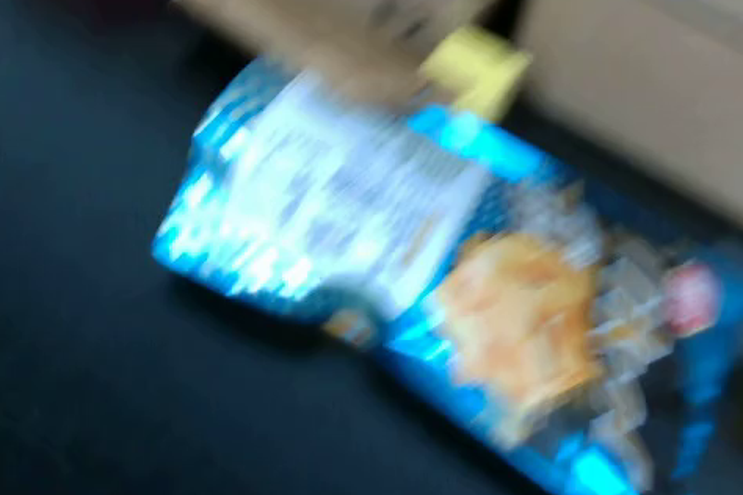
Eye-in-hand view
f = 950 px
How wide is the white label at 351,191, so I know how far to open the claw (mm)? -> It's about 90 millimetres across.
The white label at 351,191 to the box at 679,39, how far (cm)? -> Best guess: 15.0 centimetres.
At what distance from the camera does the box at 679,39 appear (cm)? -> That's 39.0 centimetres.
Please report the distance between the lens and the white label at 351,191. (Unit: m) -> The white label at 351,191 sits about 0.371 metres away.
